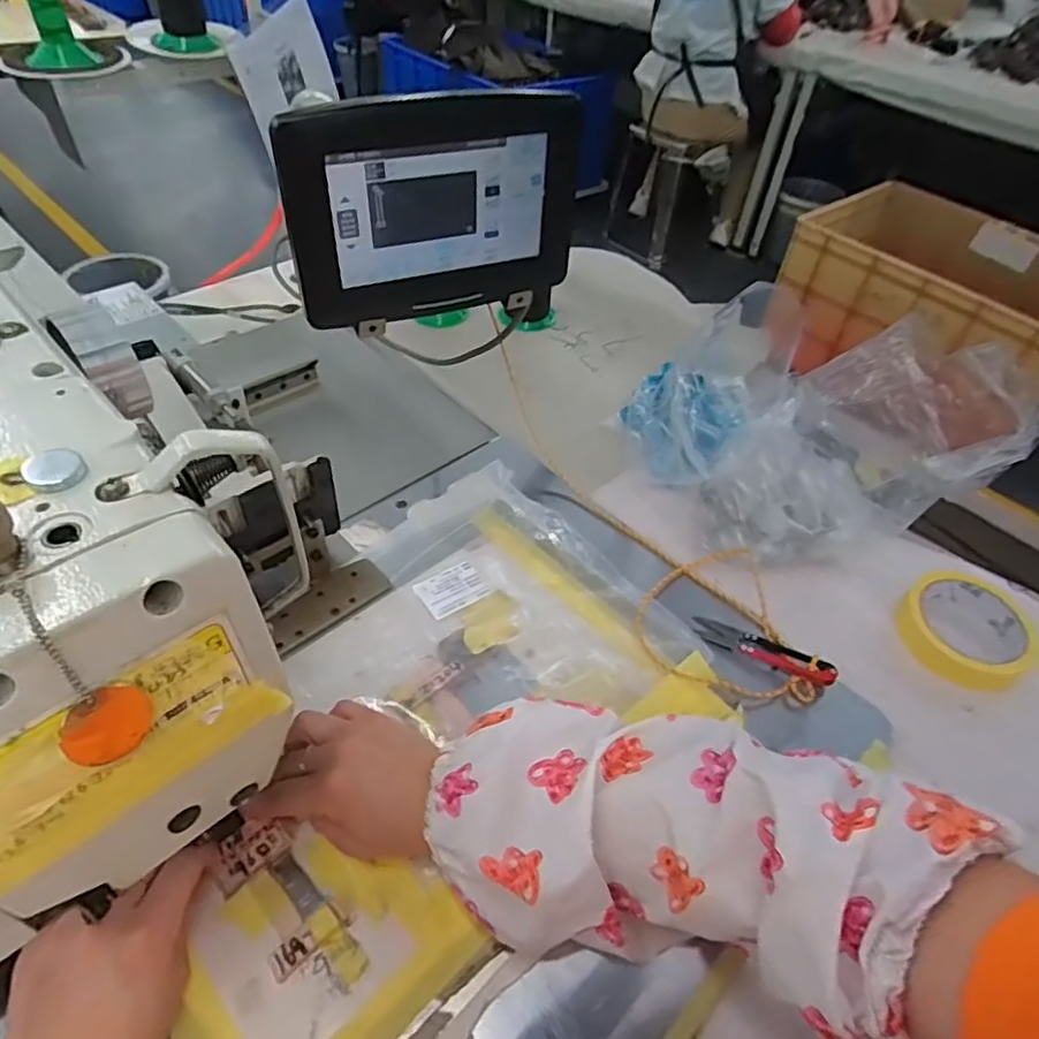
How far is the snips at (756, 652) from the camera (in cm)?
50.2
